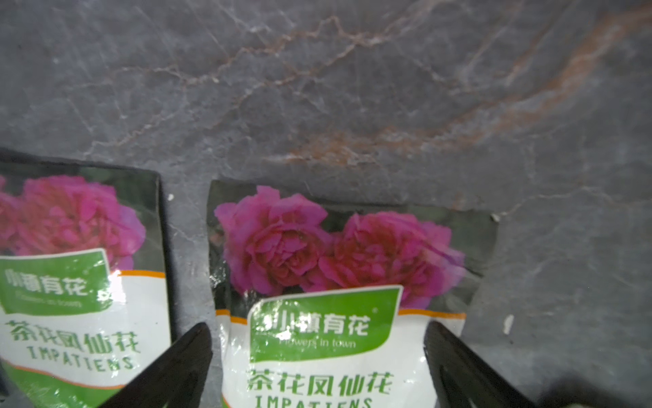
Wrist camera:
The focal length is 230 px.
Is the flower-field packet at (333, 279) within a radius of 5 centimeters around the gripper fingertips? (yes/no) yes
